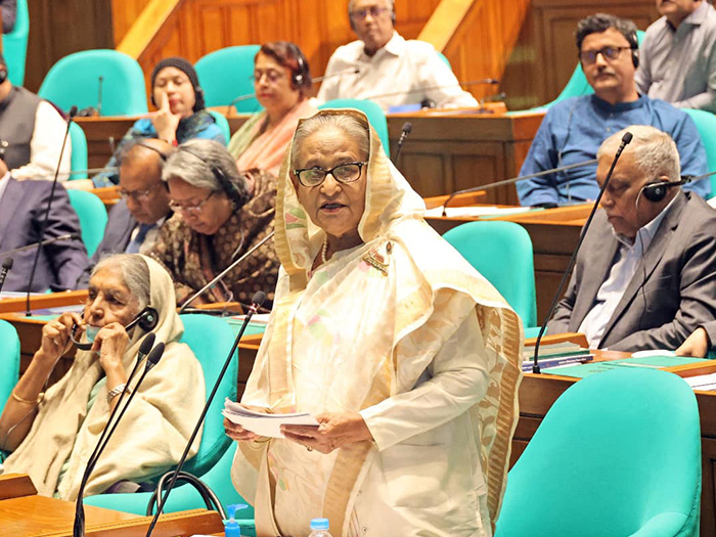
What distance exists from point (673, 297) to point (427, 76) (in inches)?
249

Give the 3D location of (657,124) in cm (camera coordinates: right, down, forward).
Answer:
(98, -47, 1044)

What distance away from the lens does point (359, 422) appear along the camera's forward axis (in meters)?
4.92

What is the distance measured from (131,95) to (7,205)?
187 inches

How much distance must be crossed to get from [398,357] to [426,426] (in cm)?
14

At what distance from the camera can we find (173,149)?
984 cm

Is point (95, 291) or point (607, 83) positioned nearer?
point (95, 291)

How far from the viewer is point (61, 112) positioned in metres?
14.4

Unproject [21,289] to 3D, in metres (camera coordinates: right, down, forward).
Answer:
(-1.08, 0.07, 10.30)

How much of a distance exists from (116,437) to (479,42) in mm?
9169

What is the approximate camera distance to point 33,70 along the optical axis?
58.7 feet

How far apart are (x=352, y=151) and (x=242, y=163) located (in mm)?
6571

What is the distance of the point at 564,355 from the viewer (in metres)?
7.04

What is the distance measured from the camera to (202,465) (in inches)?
270

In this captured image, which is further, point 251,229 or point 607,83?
point 607,83

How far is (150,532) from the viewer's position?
4885 millimetres

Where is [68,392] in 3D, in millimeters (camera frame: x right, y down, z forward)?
(-670, 286, 7374)

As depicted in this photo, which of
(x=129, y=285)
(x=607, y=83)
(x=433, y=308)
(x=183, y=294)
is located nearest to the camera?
(x=433, y=308)

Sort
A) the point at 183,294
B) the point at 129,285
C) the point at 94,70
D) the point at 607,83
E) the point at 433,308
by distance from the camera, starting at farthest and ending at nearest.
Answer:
1. the point at 94,70
2. the point at 607,83
3. the point at 183,294
4. the point at 129,285
5. the point at 433,308

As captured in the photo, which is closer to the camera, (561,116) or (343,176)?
(343,176)

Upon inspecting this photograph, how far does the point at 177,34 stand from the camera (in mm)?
16481

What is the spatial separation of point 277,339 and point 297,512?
1.03 feet

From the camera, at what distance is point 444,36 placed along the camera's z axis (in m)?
15.8
